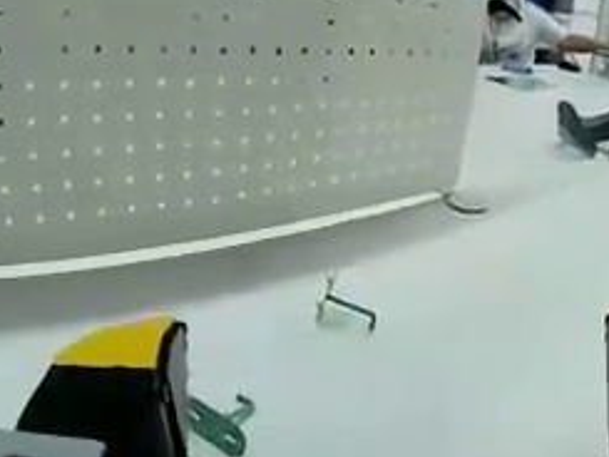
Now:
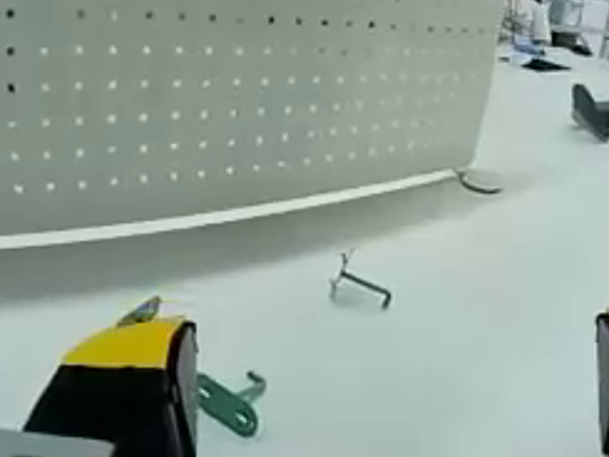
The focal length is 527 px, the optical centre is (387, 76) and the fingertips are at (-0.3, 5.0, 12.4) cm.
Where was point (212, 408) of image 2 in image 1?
[201, 429]
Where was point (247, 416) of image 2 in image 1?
[235, 436]
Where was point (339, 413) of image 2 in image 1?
[326, 432]
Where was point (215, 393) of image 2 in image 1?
[204, 415]
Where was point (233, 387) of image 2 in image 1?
[222, 409]
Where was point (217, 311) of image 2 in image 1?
[204, 337]
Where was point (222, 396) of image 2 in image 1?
[211, 417]
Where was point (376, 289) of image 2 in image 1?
[362, 311]
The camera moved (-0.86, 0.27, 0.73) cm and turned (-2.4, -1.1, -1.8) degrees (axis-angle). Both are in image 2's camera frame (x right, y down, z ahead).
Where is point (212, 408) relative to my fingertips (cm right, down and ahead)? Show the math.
Match in image 1: (201, 429)
Lens distortion: too large to triangulate
Estimated depth ≈ 22.6 cm
Right of the camera ≈ -9.2 cm
Down from the camera ≈ 17.5 cm
Offset = (right, down, depth) − fingertips = (-9.2, 17.5, 22.6) − (-0.3, 5.0, 12.4) = (-8.9, 12.5, 10.2) cm
Between the fingers? no
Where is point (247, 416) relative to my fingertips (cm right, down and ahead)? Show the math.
Match in image 1: (235, 436)
Lens distortion: too large to triangulate
Estimated depth ≈ 21.8 cm
Right of the camera ≈ -7.0 cm
Down from the camera ≈ 17.0 cm
Offset = (right, down, depth) − fingertips = (-7.0, 17.0, 21.8) − (-0.3, 5.0, 12.4) = (-6.7, 12.0, 9.4) cm
Between the fingers? no
